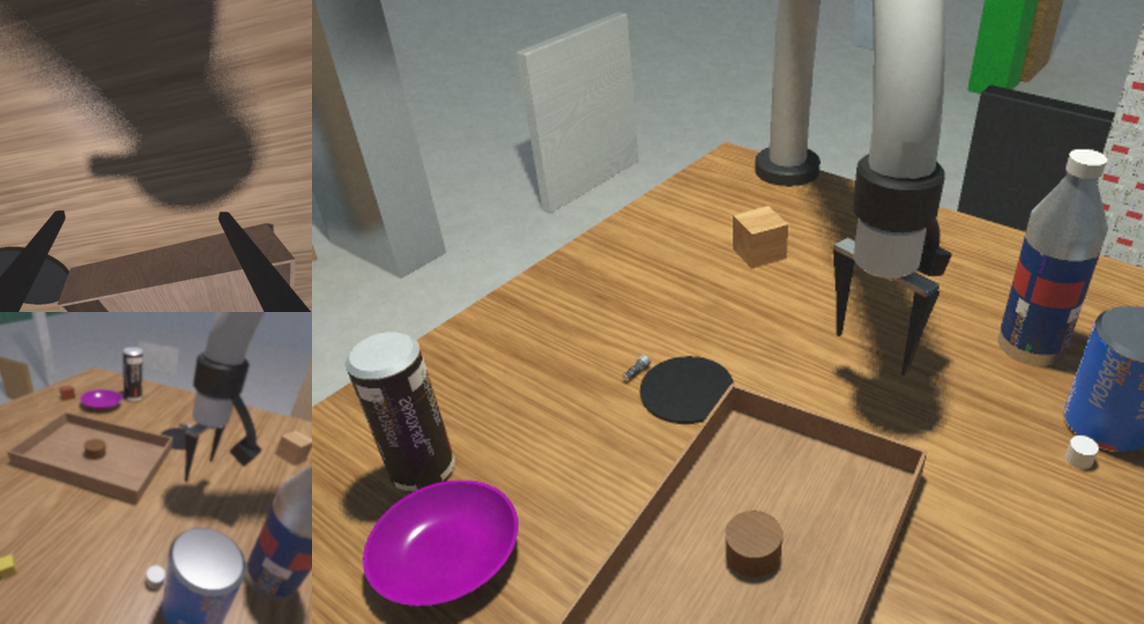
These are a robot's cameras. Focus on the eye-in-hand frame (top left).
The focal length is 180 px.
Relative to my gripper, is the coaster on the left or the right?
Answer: left
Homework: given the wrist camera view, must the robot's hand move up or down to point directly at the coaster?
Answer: down
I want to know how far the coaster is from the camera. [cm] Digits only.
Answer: 17.6
